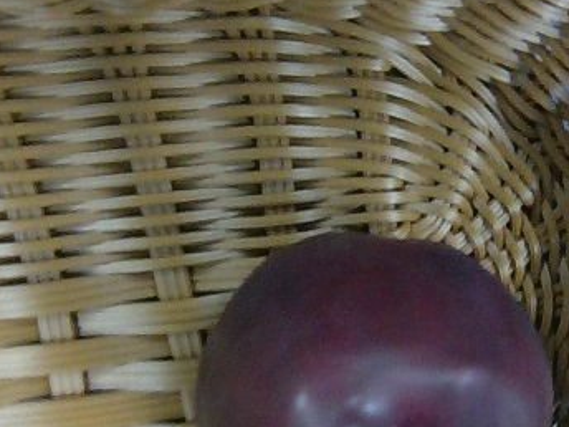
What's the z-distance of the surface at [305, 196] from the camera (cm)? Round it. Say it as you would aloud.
twenty-one centimetres
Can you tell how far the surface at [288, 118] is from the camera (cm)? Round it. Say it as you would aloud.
twenty-one centimetres
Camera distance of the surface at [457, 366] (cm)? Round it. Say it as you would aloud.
fourteen centimetres
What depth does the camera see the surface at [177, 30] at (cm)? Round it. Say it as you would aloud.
twenty centimetres
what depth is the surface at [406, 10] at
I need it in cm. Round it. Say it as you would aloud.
twenty centimetres
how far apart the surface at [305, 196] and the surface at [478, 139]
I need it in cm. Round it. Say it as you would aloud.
five centimetres
